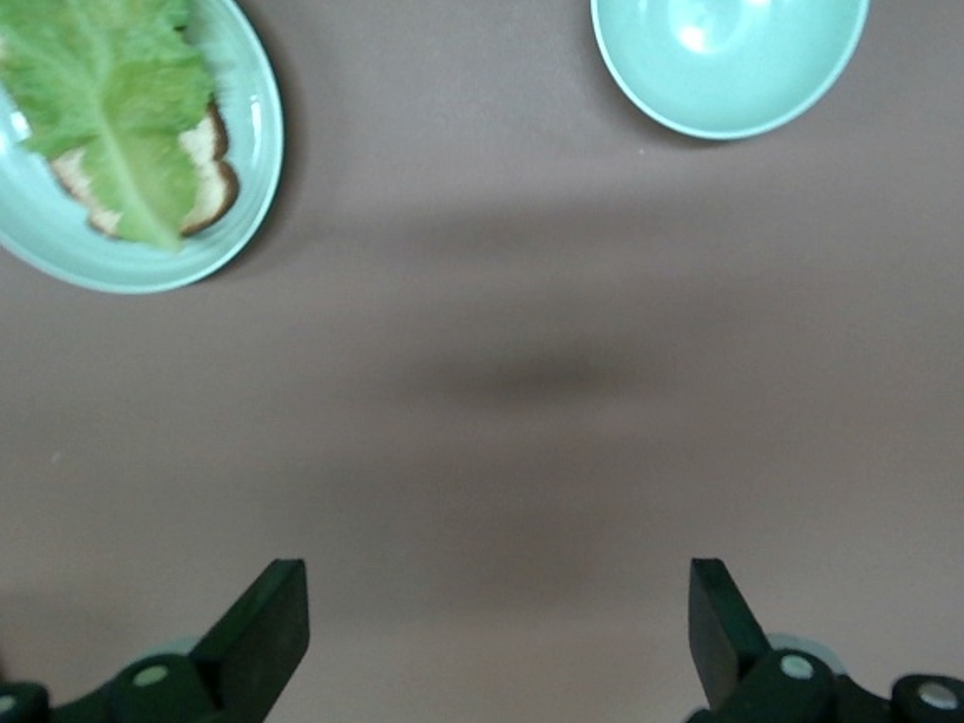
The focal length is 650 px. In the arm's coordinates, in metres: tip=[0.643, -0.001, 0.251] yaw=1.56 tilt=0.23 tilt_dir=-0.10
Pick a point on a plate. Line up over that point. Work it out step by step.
Plate: at (46, 230)
Going straight down, the gripper lands at: (531, 301)
Gap right in the image ≈ -0.289 m
Gap up in the image ≈ 0.054 m
Image right, in the arm's axes = (cos(yaw), sin(yaw)) = (cos(1.56), sin(1.56)) = (0.011, 1.000)
Image up, in the arm's axes = (-sin(yaw), cos(yaw)) = (-1.000, 0.011)
Move = gap right × image right + gap up × image up = -0.289 × (0.011, 1.000) + 0.054 × (-1.000, 0.011) = (-0.057, -0.288) m
Goal = tip + move = (0.643, -0.001) + (-0.057, -0.288) = (0.586, -0.289) m
Length of the move = √((-0.057)² + (-0.288)²) = 0.294 m
Lined up before the move (within 0.02 m)? 0.294 ≥ 0.02, so no
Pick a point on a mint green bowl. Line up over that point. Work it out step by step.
Mint green bowl: at (730, 20)
Going straight down, the gripper lands at: (531, 301)
Gap right in the image ≈ 0.112 m
Gap up in the image ≈ 0.159 m
Image right, in the arm's axes = (cos(yaw), sin(yaw)) = (cos(1.56), sin(1.56)) = (0.011, 1.000)
Image up, in the arm's axes = (-sin(yaw), cos(yaw)) = (-1.000, 0.011)
Move = gap right × image right + gap up × image up = 0.112 × (0.011, 1.000) + 0.159 × (-1.000, 0.011) = (-0.158, 0.114) m
Goal = tip + move = (0.643, -0.001) + (-0.158, 0.114) = (0.485, 0.113) m
Length of the move = √((-0.158)² + 0.114²) = 0.195 m
Lined up before the move (within 0.02 m)? 0.195 ≥ 0.02, so no
